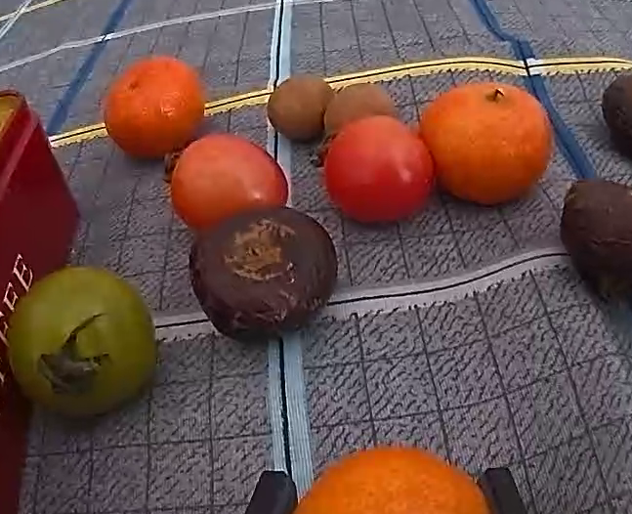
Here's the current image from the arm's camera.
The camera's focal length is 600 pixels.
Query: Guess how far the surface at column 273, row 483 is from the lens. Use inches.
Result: approx. 4.2 inches
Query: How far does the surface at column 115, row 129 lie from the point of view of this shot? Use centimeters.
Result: approx. 20.5 centimeters
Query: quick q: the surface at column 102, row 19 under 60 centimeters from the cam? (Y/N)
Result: Y
